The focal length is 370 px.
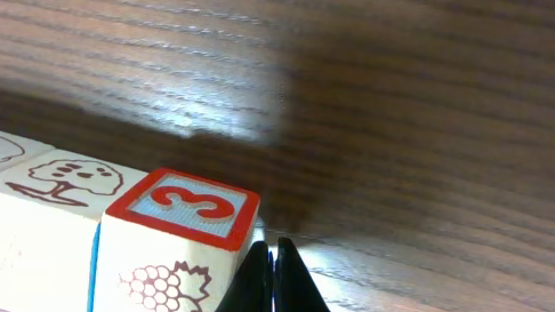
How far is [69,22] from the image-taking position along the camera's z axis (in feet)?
0.303

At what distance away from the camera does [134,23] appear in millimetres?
91

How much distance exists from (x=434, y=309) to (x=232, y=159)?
2.74 inches

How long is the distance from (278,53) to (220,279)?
0.053 meters

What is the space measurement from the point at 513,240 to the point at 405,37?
0.194 feet

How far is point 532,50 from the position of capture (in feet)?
0.274

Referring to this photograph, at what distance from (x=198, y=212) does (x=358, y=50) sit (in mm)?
53

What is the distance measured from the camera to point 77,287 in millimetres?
79

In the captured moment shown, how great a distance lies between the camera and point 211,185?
9.7 cm

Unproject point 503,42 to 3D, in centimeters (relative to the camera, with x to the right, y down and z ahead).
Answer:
(5.1, -2.6, 8.4)

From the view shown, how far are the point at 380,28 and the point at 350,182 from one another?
0.039 m

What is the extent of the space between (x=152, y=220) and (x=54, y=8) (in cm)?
6.2

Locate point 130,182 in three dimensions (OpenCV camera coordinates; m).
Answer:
(-0.037, 0.007, 0.093)

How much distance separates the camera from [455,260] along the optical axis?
0.330ft

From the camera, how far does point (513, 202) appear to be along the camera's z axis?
0.094 meters

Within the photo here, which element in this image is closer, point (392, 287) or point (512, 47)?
point (512, 47)

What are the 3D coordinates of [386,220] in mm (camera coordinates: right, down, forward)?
(29, 17, 99)

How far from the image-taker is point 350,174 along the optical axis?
9.7 centimetres

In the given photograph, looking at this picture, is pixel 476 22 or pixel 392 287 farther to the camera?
pixel 392 287

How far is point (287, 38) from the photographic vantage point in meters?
0.088
